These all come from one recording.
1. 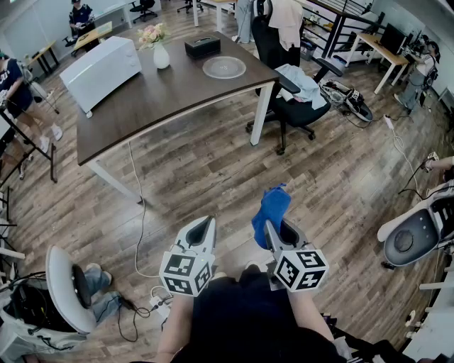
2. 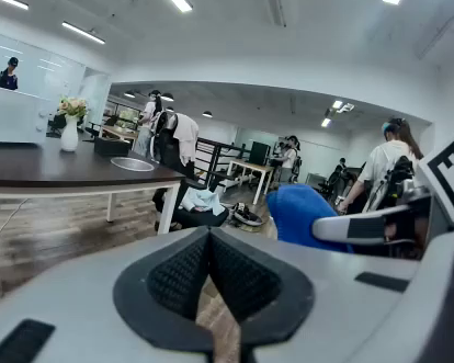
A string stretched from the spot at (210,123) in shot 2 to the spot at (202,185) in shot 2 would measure 4.63 m.
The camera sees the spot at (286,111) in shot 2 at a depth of 4.98 m.
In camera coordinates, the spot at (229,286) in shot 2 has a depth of 0.09 m.
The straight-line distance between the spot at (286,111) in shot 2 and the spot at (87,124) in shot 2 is 6.81 m.
